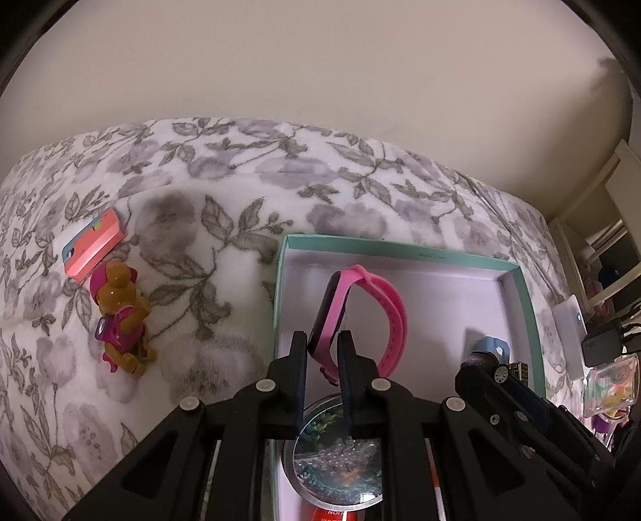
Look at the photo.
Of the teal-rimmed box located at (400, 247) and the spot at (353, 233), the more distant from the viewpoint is the spot at (353, 233).
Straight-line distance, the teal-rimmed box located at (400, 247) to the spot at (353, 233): 45 mm.
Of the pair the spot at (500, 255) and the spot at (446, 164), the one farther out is the spot at (446, 164).
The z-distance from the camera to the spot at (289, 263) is 174 mm.
